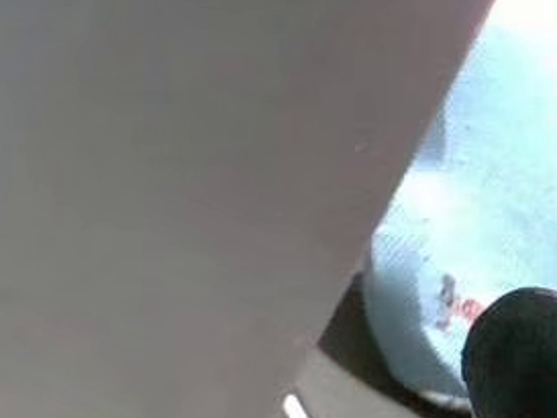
**Question:** Depth reading at the surface at [441, 21]? I need it in cm. No need to be exact.
**Answer:** 40

**Question:** Are the camera and the surface at [288, 410] separated by more than 29 centimeters?
**Answer:** Yes

**Question:** Quick one: depth of the surface at [327, 196]? I need it in cm. No need to be exact.
**Answer:** 43

**Question:** Would you say the surface at [515, 111] is behind the surface at [364, 15], depth-wise, from the camera's view?
**Answer:** Yes

**Question:** What's the camera depth reading for the surface at [243, 43]? I need it in cm. No need to be exact.
**Answer:** 34

**Question:** Is the surface at [384, 60] less than 50 centimeters from the camera?
**Answer:** Yes

**Question:** Distance, the surface at [288, 410] to the surface at [515, 111]? I need it in cm. No need to be exact.
**Answer:** 36

**Question:** What's the spatial distance between the surface at [384, 60] and the surface at [364, 15]? I need it in cm. No need to be exact.
**Answer:** 3

